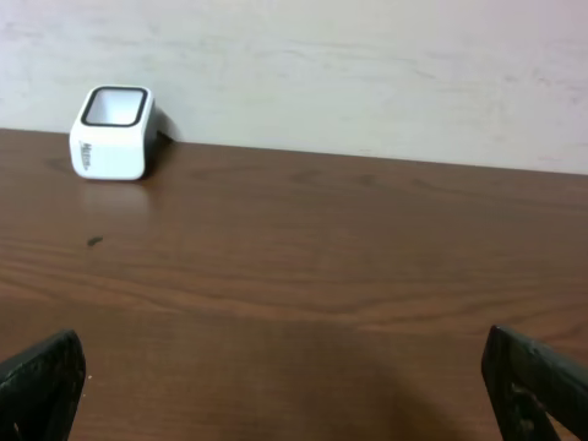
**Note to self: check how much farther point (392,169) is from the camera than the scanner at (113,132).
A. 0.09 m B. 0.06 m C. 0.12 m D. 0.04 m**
C

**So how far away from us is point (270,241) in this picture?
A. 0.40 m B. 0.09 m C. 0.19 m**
A

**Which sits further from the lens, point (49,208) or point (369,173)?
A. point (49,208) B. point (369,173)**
B

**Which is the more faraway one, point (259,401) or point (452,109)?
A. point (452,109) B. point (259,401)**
A

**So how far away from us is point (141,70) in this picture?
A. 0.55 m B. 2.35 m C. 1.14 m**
A

